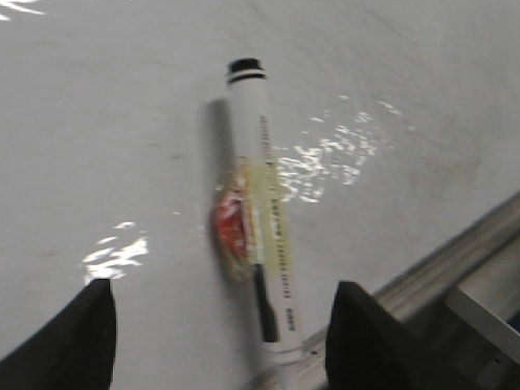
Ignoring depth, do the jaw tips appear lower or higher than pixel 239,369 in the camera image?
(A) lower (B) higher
(B)
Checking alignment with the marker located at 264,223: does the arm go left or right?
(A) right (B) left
(A)
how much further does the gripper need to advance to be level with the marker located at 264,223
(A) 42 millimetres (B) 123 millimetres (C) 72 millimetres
(C)
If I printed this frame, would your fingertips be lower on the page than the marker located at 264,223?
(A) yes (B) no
(A)
